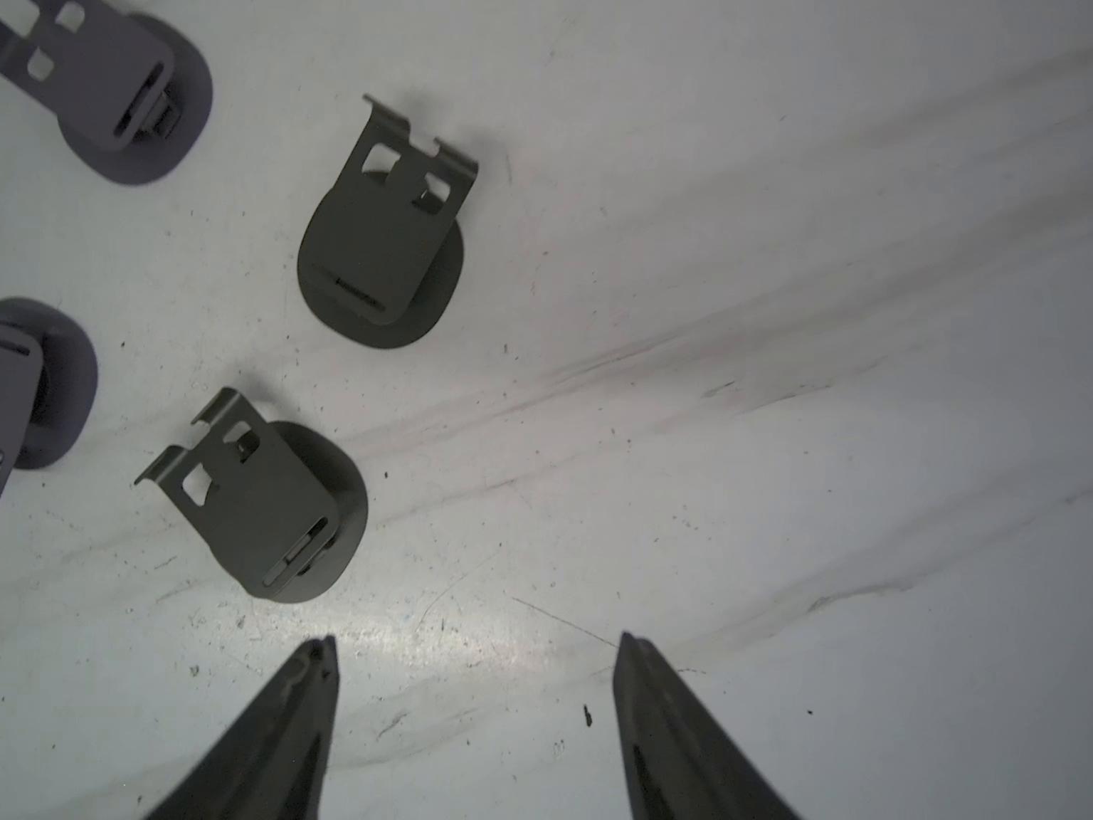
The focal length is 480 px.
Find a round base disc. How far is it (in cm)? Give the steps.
Pixel: (65, 394)
Endpoints: (26, 298), (66, 452)
Apparent size = sqrt((66 - 26)**2 + (452 - 298)**2) = 159 px
Actual size ~ 7.9 cm
Depth = focal length * actual size / apparent size = 480 * 7.9 / 159 = 23.8 cm
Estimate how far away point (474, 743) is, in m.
0.238
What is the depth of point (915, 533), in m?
0.229
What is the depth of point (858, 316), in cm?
23.2
